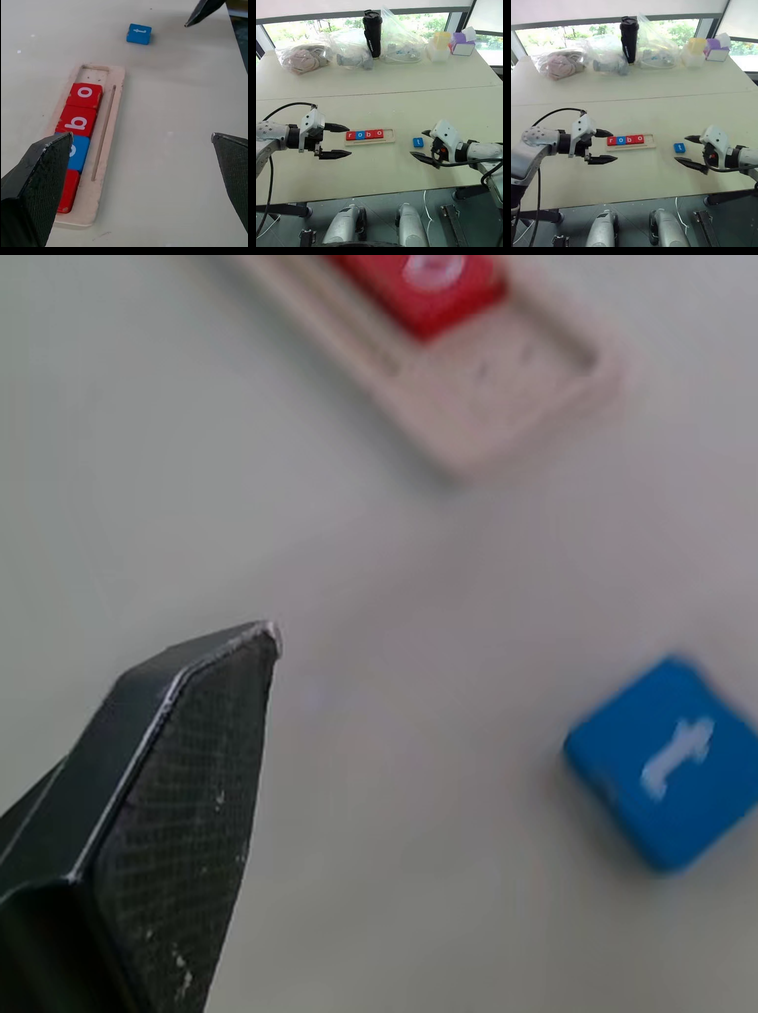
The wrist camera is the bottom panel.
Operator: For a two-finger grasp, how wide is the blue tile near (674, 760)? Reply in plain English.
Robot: Measured across, the blue tile near (674, 760) comes to 27 millimeters.
